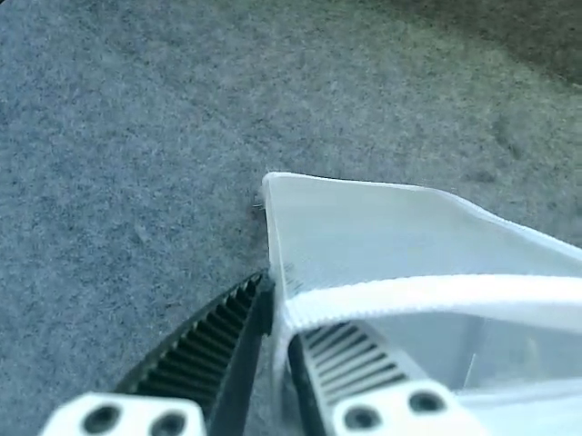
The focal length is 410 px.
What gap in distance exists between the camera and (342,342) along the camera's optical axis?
98 millimetres

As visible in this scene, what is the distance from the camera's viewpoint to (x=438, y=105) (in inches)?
13.29

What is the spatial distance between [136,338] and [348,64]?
0.890 feet

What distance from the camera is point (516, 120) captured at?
333 mm

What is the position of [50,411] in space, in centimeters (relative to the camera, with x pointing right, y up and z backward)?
(-15.0, -12.2, -25.6)

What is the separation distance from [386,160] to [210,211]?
14.1cm

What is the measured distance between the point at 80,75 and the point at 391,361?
358mm

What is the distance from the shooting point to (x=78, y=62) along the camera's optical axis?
1.156 ft

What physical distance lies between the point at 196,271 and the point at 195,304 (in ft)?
0.08

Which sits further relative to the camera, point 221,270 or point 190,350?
point 221,270

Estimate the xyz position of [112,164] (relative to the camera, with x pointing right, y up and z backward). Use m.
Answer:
(-0.137, 0.040, -0.318)

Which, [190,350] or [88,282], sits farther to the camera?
[88,282]

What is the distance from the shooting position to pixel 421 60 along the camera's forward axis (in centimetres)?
35.4

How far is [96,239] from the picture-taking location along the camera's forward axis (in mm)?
297

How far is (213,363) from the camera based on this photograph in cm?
9.5

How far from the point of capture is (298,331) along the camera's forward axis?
0.10 m

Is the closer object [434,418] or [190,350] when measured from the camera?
[434,418]
